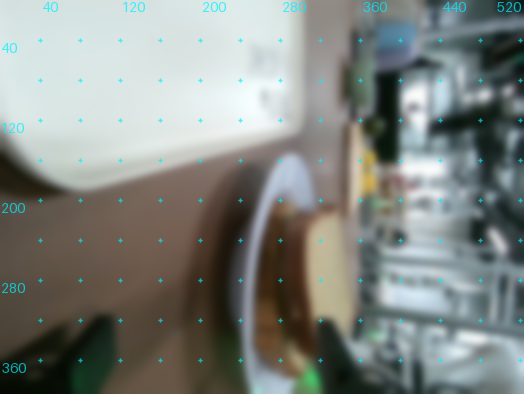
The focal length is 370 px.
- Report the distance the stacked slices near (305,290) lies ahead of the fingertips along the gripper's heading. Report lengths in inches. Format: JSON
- {"answer_in": 3.4}
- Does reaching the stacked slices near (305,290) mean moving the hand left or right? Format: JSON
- {"answer": "right"}
